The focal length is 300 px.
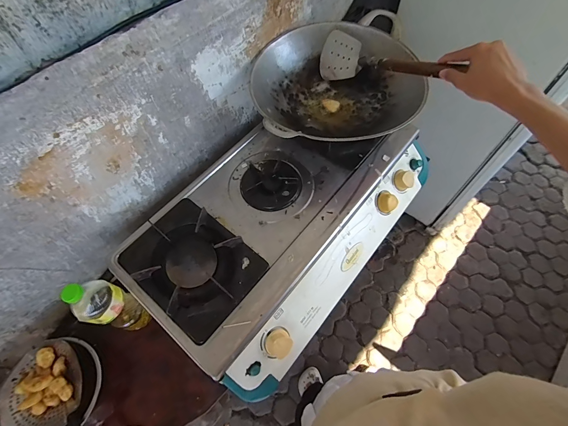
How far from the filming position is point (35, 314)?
2.136 ft

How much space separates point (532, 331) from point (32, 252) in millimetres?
1827

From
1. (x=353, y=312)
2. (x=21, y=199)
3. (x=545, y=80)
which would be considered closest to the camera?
(x=21, y=199)

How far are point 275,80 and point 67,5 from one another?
0.403 m

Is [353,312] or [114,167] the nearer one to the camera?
[114,167]

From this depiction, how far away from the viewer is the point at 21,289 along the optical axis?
1.950 feet

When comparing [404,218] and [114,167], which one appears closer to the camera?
[114,167]

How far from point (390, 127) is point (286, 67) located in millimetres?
294

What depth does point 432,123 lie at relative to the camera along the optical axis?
1235 millimetres

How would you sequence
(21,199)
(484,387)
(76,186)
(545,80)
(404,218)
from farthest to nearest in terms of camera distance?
(404,218)
(545,80)
(76,186)
(21,199)
(484,387)

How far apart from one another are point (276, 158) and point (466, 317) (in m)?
1.244

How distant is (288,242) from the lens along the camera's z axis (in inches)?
24.18

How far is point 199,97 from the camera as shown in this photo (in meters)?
0.644

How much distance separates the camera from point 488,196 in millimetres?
1665

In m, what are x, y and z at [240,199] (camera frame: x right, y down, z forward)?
(-0.098, -0.030, 0.665)

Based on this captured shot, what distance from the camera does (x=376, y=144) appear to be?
695mm

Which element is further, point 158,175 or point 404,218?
point 404,218

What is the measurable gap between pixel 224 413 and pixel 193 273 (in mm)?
926

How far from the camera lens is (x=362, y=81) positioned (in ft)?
2.426

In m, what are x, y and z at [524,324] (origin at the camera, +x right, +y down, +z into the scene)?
(1.090, 0.507, 1.341)

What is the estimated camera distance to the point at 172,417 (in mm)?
621

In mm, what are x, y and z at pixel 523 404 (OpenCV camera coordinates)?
(186, 149, 230)

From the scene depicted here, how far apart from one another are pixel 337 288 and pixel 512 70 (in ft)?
1.558
